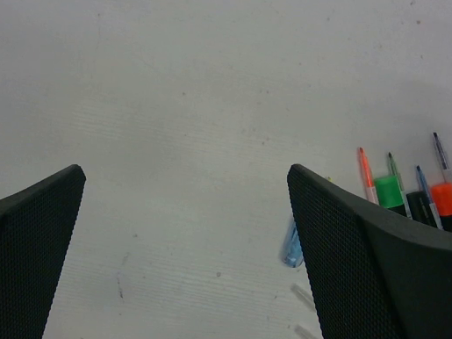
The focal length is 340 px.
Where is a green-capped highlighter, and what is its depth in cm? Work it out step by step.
Position in the image: (389, 191)
Edge pixels: (379, 200), (401, 194)
Size in pixels = sqrt((401 - 379)**2 + (200 - 194)**2) = 23 px
True size ~ 2.6 cm
Depth = focal length * true size / size in pixels = 340 * 2.6 / 23 = 38.4 cm
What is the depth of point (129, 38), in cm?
37.0
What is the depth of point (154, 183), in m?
0.350
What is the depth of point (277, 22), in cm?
40.4
